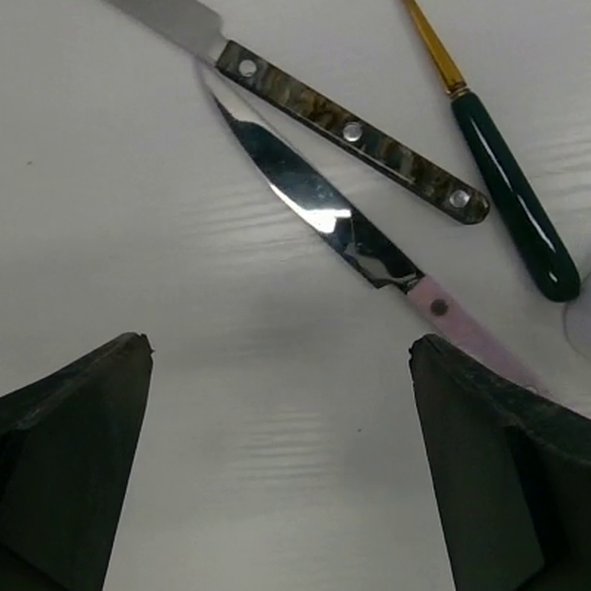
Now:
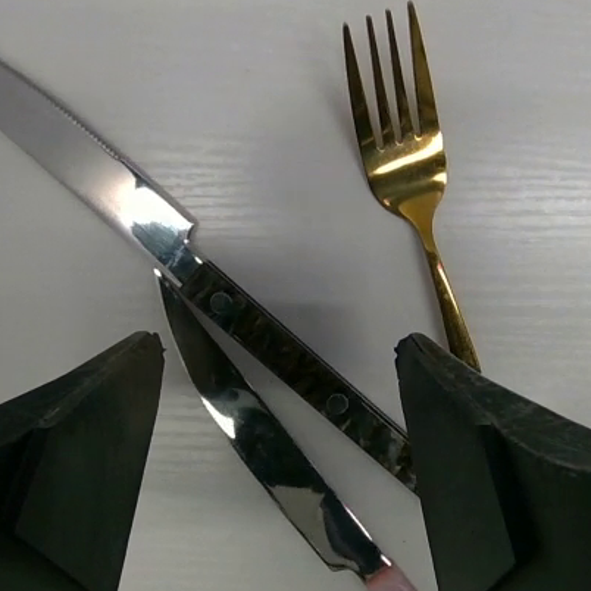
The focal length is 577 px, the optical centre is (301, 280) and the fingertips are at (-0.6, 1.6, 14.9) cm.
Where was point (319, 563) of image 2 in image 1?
[366, 283]
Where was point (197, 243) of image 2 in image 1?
[224, 32]
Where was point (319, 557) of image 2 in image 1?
[365, 278]
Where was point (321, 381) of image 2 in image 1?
[337, 118]
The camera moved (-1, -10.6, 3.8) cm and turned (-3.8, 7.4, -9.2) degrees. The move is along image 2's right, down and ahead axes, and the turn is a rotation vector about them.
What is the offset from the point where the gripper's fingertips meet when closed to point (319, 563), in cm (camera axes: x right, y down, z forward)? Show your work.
Match in image 1: (366, 283)
Lens distortion: small
Corrected for the turn = (366, 283) rotated by (3.8, -7.4, 9.2) degrees = (293, 249)
Shift in y = 249 - 563 = -314 px
Pixels from centre = 249 - 280 = -31 px
Depth = (focal length · move down - pixels from centre · move ahead) / shift = (577 · (-10.6) - (-31) · 3.8) / (-314) = (-6116.2 - (-117.8)) / (-314) = -5998.4 / (-314) = 19.1 cm
Right of the camera = (x - centre x) · depth / focal length = (319 - 301) · 19.1 / 577 = 0.6 cm
Down from the camera = (y - centre y) · depth / focal length = (563 - 280) · 19.1 / 577 = 9.4 cm
Offset = (right, down, depth) - fingertips = (0.6, 9.4, 19.1) - (-0.6, 1.6, 14.9) = (1.2, 7.8, 4.2) cm
Between the fingers? no
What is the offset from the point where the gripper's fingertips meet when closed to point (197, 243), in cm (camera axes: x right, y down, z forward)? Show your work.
Match in image 1: (224, 32)
Lens distortion: small
Corrected for the turn = (224, 32) rotated by (3.8, -7.4, 9.2) degrees = (190, -37)
Shift in y = -37 - 243 = -280 px
Pixels from centre = -37 - 280 = -317 px
Depth = (focal length · move down - pixels from centre · move ahead) / shift = (577 · (-10.6) - (-317) · 3.8) / (-280) = (-6116.2 - (-1204.6)) / (-280) = -4911.6 / (-280) = 17.5 cm
Right of the camera = (x - centre x) · depth / focal length = (197 - 301) · 17.5 / 577 = -3.2 cm
Down from the camera = (y - centre y) · depth / focal length = (243 - 280) · 17.5 / 577 = -1.1 cm
Offset = (right, down, depth) - fingertips = (-3.2, -1.1, 17.5) - (-0.6, 1.6, 14.9) = (-2.6, -2.7, 2.6) cm
Between the fingers? no
